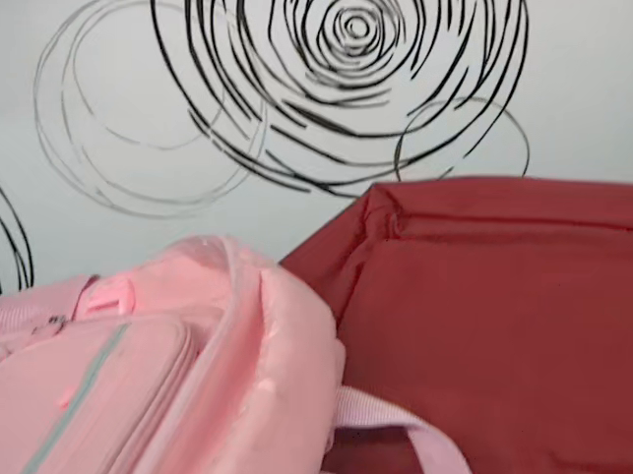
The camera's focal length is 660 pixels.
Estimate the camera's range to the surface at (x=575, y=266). Roughly 38.4 centimeters.
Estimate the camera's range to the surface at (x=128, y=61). Roughly 59.7 centimeters.
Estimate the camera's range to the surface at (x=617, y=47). Roughly 54.4 centimeters.
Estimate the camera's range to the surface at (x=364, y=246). Roughly 44.1 centimeters.
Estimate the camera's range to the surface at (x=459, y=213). Roughly 43.2 centimeters.
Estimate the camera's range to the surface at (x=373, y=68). Roughly 57.8 centimeters.
